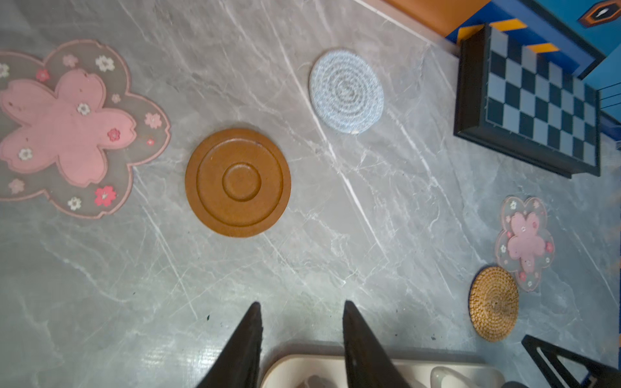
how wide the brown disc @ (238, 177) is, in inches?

4.2 inches

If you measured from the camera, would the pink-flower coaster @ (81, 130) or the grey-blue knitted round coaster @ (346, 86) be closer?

The pink-flower coaster

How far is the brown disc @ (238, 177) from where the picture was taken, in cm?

23.7 centimetres

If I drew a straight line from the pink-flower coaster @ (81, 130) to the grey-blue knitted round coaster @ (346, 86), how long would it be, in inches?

11.2 inches

